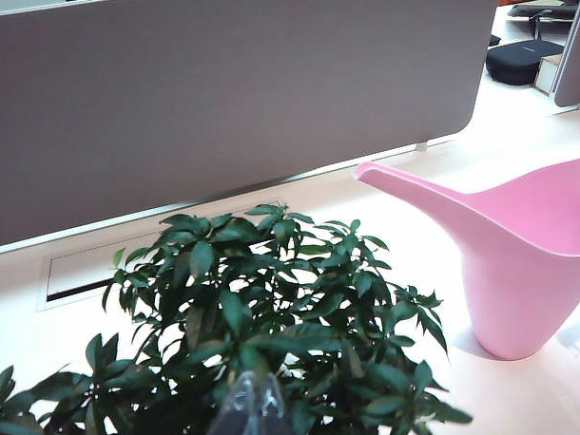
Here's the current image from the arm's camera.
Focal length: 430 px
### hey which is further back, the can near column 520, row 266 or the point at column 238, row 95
point at column 238, row 95

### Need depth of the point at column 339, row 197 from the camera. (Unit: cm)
78.3

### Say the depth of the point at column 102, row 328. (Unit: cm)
59.6

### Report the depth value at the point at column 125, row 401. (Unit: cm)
22.6

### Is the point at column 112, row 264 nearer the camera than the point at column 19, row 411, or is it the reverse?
point at column 19, row 411

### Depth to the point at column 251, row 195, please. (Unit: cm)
80.8

